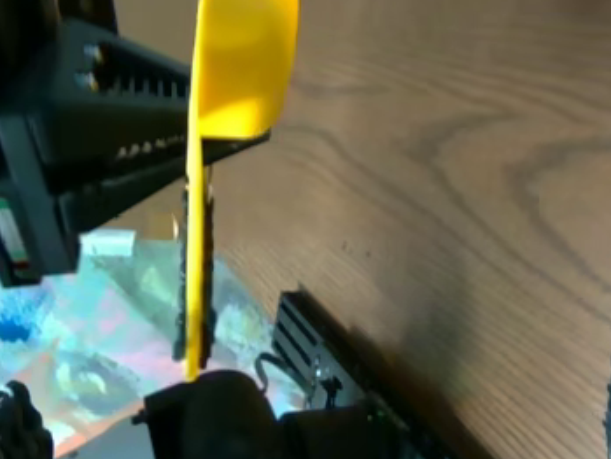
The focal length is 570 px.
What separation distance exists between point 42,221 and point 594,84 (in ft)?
0.825

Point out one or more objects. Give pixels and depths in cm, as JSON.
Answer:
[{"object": "spoon", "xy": [233, 28], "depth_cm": 16.2}]

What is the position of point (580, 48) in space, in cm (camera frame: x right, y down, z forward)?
(13.8, -9.1, 28.1)

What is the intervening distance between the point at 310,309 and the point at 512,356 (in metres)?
0.235

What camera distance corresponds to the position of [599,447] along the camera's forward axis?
0.087 metres

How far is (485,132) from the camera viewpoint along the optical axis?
1.111 feet

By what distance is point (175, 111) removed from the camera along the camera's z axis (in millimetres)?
182

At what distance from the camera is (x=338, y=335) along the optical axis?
0.484m

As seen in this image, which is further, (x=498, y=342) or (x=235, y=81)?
(x=498, y=342)

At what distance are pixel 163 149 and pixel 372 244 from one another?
0.275 metres

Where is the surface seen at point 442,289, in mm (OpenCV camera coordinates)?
(88, 39, 368)

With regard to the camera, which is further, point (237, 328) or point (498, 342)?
point (237, 328)

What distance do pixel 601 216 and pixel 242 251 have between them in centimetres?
50.9

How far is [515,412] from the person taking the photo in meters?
0.306

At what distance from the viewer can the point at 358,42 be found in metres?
0.485

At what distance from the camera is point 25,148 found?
0.539ft

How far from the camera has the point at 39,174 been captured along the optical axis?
0.170m

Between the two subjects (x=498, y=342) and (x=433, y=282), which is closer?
(x=498, y=342)
